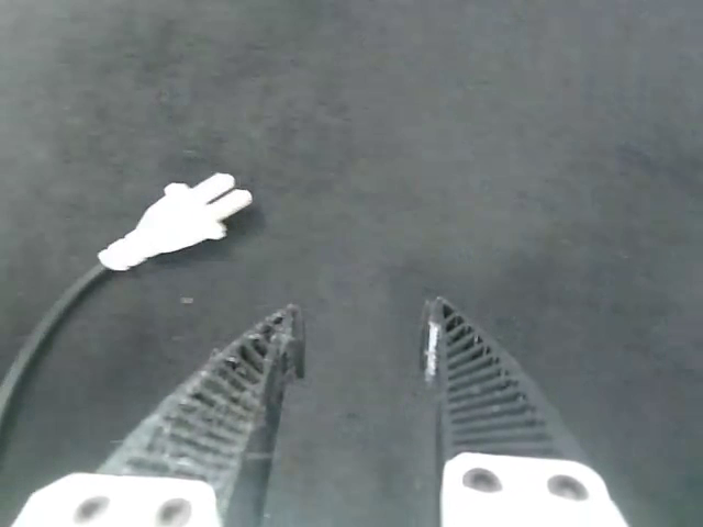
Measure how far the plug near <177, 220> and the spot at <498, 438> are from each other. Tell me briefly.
Going straight from the plug near <177, 220> to the spot at <498, 438> covers 12.2 cm.
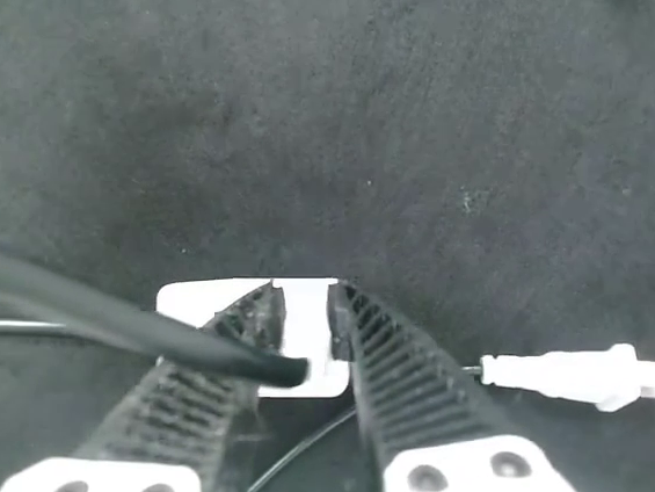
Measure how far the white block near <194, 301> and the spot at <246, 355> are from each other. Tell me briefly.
Going straight from the white block near <194, 301> to the spot at <246, 355> covers 5.9 cm.
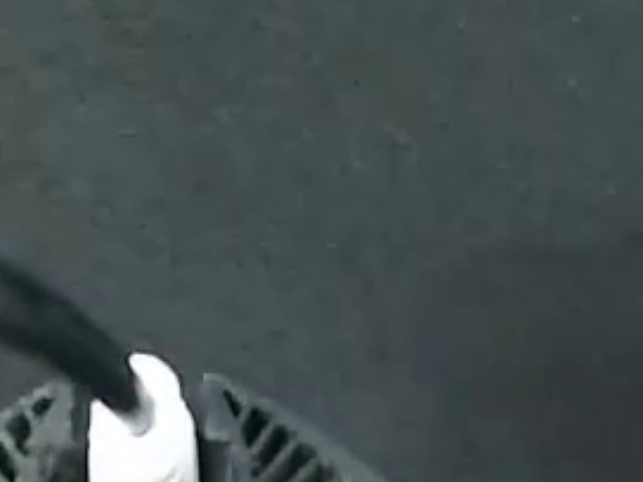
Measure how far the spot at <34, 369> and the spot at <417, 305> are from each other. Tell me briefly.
Going straight from the spot at <34, 369> to the spot at <417, 305> covers 9.3 cm.
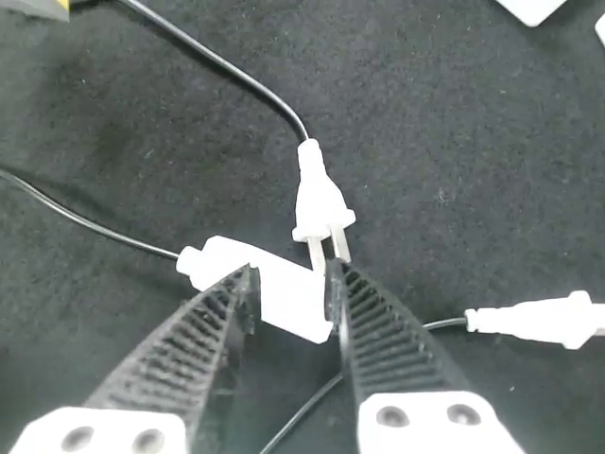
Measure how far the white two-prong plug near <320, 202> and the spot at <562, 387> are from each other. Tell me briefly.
Going straight from the white two-prong plug near <320, 202> to the spot at <562, 387> covers 10.9 cm.
